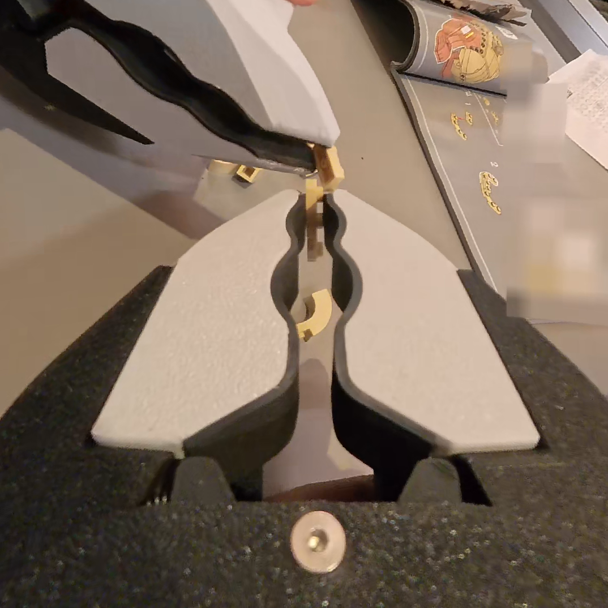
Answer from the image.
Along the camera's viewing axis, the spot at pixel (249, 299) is 8.9 cm out.
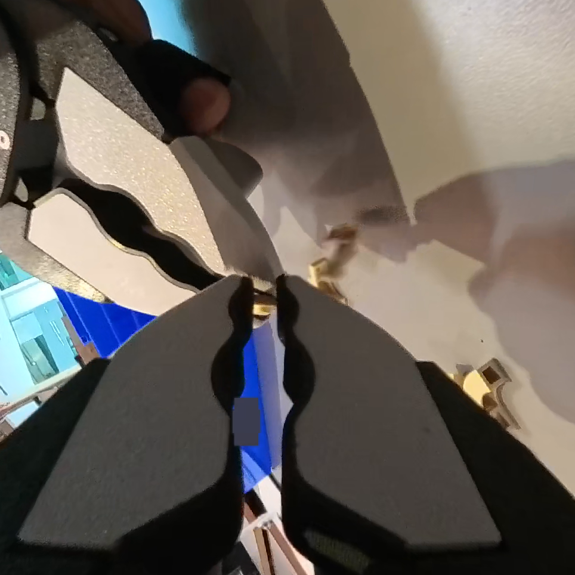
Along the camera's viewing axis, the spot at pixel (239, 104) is 22.2 cm out.
